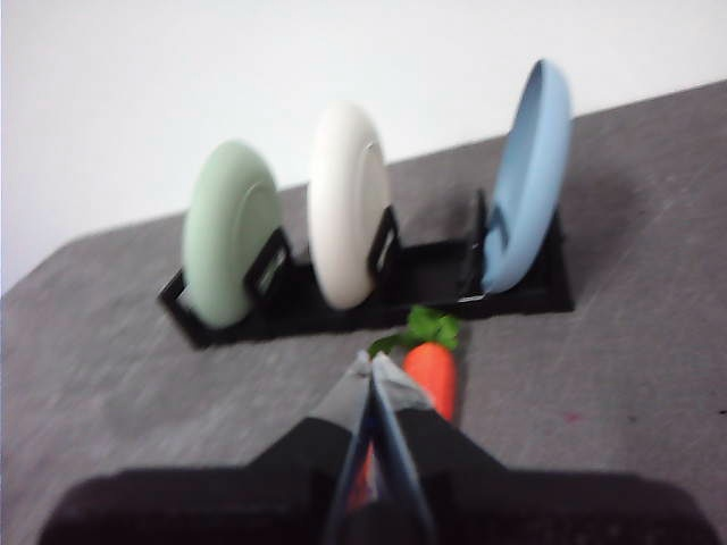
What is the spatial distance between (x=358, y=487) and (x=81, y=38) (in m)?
0.93

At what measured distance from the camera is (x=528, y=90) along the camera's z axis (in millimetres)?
442

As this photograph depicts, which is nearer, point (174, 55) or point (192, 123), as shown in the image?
point (174, 55)

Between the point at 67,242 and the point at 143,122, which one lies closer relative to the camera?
the point at 143,122

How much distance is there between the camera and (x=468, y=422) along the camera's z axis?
37.8 cm

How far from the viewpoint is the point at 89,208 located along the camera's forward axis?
1.00 metres

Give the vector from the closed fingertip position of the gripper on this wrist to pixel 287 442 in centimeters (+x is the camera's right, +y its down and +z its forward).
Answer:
(-1.4, 0.3, -4.6)

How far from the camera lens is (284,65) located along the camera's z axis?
2.549 feet

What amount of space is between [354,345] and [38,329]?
1.756 feet

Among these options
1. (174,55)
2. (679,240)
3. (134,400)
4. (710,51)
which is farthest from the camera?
(174,55)

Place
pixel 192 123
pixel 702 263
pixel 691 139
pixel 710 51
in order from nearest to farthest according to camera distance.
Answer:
pixel 702 263
pixel 691 139
pixel 710 51
pixel 192 123

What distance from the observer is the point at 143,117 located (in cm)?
87.0

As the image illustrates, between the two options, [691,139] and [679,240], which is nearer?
[679,240]

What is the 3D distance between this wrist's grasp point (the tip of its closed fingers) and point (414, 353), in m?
0.27

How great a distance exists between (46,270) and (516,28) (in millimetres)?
896

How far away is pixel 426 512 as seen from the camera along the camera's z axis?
0.07 m

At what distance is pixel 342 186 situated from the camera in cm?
38.9

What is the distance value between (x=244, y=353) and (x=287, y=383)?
0.08 meters

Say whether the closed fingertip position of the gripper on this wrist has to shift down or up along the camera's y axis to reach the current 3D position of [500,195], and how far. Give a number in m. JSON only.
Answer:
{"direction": "up", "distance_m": 0.102}

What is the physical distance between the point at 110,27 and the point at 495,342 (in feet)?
2.47

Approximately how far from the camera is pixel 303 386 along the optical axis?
0.47 meters

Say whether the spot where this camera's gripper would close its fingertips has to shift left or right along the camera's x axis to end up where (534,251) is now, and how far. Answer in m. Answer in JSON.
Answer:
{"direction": "right", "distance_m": 0.117}

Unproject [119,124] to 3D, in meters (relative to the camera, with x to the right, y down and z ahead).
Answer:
(-0.434, -0.252, 0.885)

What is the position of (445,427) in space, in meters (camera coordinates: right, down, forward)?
(0.013, 0.029, 0.094)

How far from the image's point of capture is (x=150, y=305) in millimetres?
694

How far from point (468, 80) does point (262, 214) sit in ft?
1.29

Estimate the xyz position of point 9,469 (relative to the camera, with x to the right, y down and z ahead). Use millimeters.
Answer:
(-360, 197, 507)
